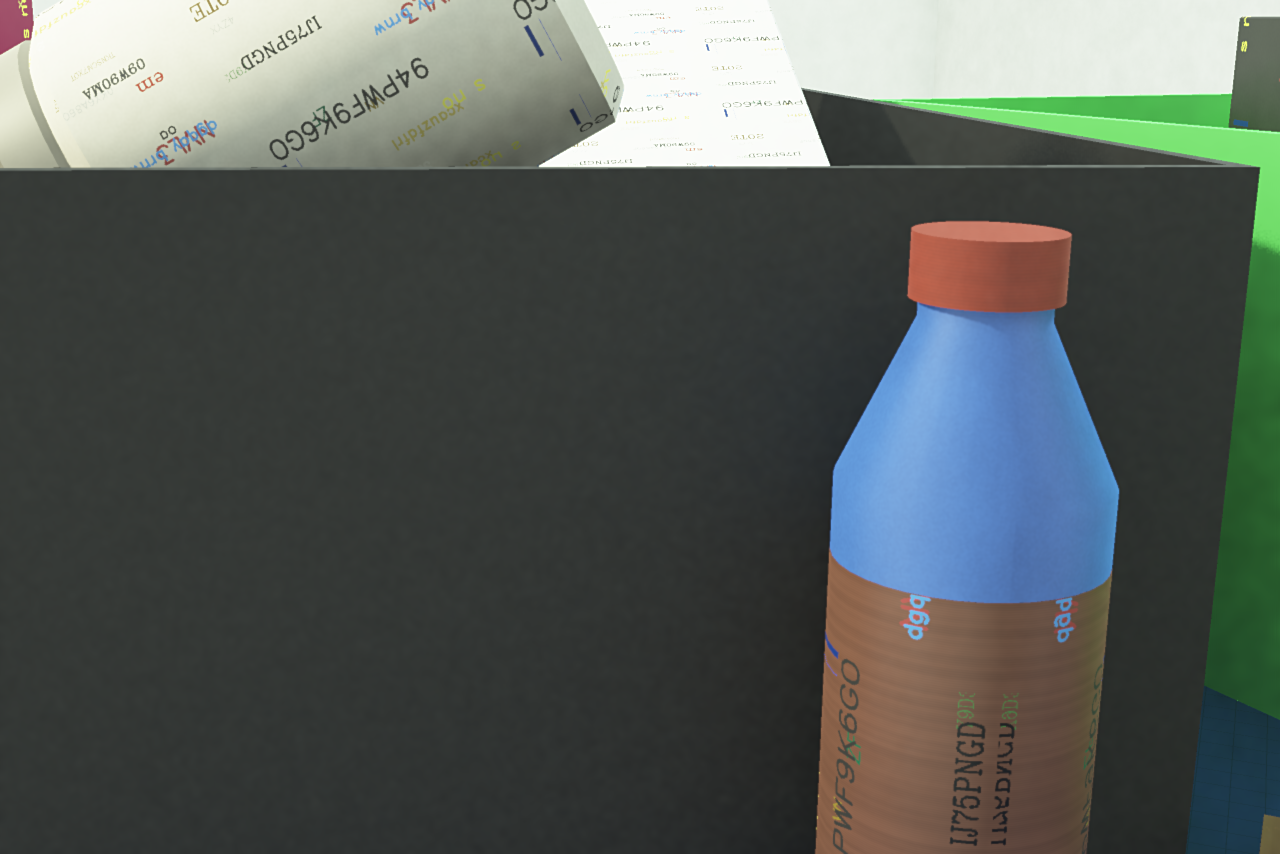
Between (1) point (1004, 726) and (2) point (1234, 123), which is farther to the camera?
(2) point (1234, 123)

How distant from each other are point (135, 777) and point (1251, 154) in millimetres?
345

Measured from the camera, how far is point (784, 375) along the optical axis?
1.129 feet

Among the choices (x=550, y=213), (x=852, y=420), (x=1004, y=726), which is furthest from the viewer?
(x=852, y=420)

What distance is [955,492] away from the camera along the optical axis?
0.295 meters

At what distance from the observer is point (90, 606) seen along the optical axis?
13.00 inches

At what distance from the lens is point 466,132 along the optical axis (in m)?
0.364

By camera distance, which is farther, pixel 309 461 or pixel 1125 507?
pixel 1125 507

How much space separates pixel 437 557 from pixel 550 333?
0.175ft

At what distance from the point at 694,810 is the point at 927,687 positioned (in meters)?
0.084

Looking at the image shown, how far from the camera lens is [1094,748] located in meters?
0.322

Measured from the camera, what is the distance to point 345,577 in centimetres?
33.8

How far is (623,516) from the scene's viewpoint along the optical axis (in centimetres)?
34.6

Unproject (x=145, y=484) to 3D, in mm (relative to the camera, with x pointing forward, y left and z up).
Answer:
(326, 100, -12)

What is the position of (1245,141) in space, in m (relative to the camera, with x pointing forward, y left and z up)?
(0.465, -0.175, 0.083)

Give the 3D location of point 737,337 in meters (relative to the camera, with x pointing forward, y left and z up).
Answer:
(0.340, -0.021, 0.019)

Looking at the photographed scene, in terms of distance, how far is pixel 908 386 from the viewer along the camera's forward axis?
1.002 ft

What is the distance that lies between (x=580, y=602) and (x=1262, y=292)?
239 millimetres

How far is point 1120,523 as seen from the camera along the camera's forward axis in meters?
0.367

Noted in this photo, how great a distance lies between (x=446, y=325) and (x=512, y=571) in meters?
0.055

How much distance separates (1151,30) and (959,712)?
12.086 feet

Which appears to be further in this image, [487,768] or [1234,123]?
[1234,123]

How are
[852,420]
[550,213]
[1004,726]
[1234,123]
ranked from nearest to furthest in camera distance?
[1004,726]
[550,213]
[852,420]
[1234,123]
